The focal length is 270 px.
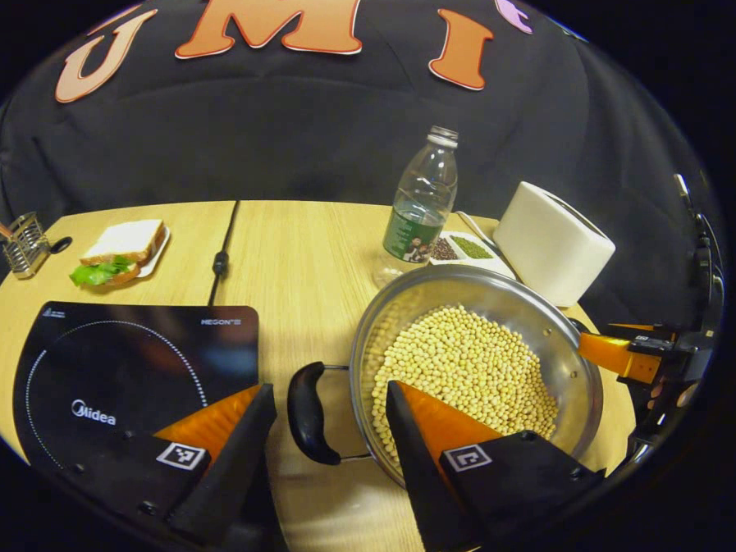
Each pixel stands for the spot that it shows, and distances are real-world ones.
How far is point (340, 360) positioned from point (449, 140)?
0.765 ft

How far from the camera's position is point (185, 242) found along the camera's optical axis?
0.316 m

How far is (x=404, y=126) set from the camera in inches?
16.93

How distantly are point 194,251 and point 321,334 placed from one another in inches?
8.86

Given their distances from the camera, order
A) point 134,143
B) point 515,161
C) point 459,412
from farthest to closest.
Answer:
point 515,161, point 134,143, point 459,412

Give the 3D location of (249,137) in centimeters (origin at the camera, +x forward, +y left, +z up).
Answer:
(36.5, 19.7, 28.0)

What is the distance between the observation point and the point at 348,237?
1.318 feet

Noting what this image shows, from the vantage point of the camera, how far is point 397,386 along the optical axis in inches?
5.42

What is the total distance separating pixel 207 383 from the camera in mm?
146

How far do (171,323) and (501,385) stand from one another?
32.0cm

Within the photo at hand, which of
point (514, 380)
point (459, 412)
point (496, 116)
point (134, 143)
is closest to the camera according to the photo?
point (459, 412)

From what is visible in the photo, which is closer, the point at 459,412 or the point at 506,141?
the point at 459,412

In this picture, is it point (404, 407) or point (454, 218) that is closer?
point (404, 407)

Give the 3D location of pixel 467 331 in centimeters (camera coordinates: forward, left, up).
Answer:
(26.7, -11.0, -6.8)

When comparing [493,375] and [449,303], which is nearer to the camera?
[493,375]

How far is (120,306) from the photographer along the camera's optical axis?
165mm

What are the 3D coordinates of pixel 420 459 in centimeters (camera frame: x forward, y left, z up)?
(7.2, -2.3, -7.5)

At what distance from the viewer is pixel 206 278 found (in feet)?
0.907

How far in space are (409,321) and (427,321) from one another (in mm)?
24

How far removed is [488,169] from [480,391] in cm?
56.2

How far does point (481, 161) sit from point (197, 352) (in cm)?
65.8

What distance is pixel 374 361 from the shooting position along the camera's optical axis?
0.677 ft

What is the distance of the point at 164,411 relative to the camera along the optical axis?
0.116 meters
